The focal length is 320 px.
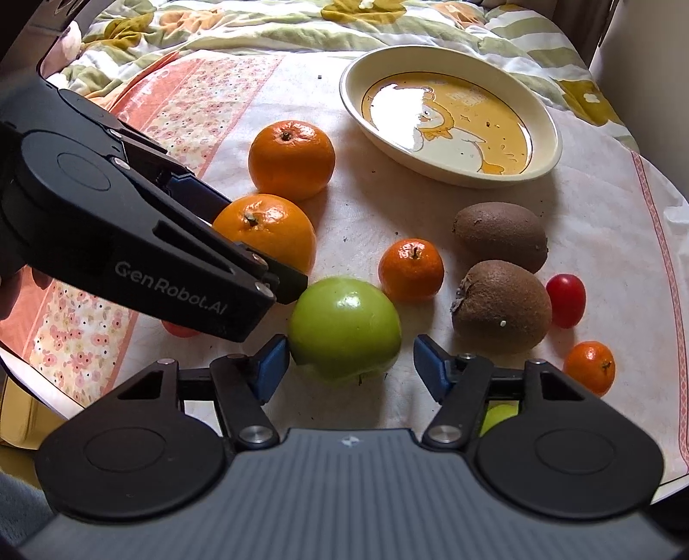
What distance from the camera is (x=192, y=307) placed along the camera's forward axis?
7.7 cm

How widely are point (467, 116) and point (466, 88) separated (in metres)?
0.055

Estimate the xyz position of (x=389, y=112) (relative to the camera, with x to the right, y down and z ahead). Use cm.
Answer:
(3.7, -13.4, 26.0)

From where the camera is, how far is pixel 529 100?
0.253 meters

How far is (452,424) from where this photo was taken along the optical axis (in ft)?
0.198

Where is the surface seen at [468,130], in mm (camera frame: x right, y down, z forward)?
(107, -120, 255)

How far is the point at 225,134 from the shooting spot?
254 millimetres

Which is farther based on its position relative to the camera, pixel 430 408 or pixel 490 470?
pixel 430 408

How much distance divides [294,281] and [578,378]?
0.176 m

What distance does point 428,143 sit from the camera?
24.4 centimetres

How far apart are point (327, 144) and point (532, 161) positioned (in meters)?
0.174

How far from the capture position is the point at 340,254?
0.203m

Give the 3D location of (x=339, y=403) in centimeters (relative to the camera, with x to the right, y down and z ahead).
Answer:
(-0.5, 7.5, 16.2)

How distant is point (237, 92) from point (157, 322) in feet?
0.787

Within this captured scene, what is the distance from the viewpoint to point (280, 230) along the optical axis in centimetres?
15.9

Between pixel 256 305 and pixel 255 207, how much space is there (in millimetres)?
85

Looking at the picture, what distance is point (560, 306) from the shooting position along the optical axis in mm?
172

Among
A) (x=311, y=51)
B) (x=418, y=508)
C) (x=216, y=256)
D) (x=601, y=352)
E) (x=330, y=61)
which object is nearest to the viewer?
(x=418, y=508)

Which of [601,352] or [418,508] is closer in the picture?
[418,508]

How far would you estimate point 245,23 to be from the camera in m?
0.712

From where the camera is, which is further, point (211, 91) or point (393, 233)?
point (211, 91)

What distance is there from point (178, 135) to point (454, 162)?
0.250m

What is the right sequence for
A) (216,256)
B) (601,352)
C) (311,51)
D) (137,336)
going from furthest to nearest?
(311,51)
(137,336)
(601,352)
(216,256)
